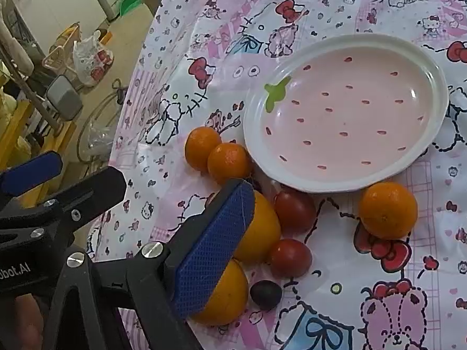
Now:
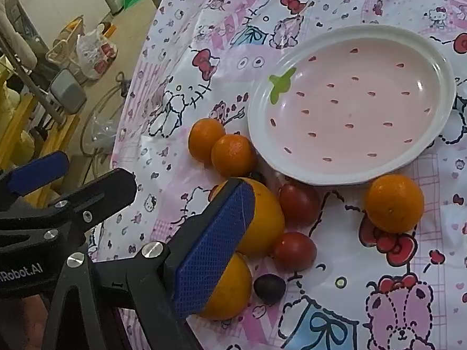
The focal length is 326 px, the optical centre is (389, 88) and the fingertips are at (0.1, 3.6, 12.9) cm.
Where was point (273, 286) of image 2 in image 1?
[269, 292]
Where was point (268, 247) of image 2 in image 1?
[264, 254]
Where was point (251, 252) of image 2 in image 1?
[247, 259]
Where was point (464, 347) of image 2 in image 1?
out of view
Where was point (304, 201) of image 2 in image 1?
[299, 208]
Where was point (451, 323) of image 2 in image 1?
[445, 328]
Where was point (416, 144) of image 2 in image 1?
[409, 152]
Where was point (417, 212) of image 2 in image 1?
[411, 218]
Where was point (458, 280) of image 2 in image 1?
[452, 286]
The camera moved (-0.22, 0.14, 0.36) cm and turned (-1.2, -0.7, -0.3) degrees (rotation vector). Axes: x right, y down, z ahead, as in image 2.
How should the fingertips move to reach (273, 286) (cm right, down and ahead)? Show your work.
Same point in image 1: (269, 292)
Lens distortion: too large to triangulate
Estimated depth ≈ 19.1 cm
Right of the camera ≈ -8.3 cm
Down from the camera ≈ 14.1 cm
Offset = (right, down, depth) − fingertips = (-8.3, 14.1, 19.1) − (0.1, 3.6, 12.9) = (-8.4, 10.5, 6.2) cm
Between the fingers? no
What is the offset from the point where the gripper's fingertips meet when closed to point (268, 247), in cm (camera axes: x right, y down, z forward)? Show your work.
Same point in image 1: (264, 254)
Lens distortion: too large to triangulate
Estimated depth ≈ 21.0 cm
Right of the camera ≈ -9.0 cm
Down from the camera ≈ 11.8 cm
Offset = (right, down, depth) − fingertips = (-9.0, 11.8, 21.0) − (0.1, 3.6, 12.9) = (-9.1, 8.2, 8.1) cm
Between the fingers? no
